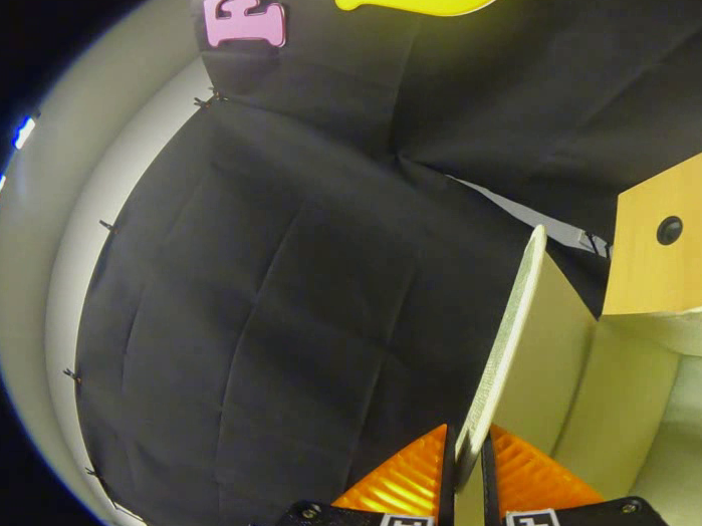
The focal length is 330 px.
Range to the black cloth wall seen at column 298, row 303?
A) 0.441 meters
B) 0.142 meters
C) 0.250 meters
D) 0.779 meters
D) 0.779 meters
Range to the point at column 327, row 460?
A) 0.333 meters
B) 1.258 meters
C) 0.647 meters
C) 0.647 meters
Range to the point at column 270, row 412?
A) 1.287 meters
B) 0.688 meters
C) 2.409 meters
B) 0.688 meters
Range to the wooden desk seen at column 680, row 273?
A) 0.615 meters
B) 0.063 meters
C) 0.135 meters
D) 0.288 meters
D) 0.288 meters
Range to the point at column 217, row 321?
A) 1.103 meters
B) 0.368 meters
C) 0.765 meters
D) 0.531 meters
C) 0.765 meters
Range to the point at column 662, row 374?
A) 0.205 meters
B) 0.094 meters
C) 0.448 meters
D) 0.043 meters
A) 0.205 meters
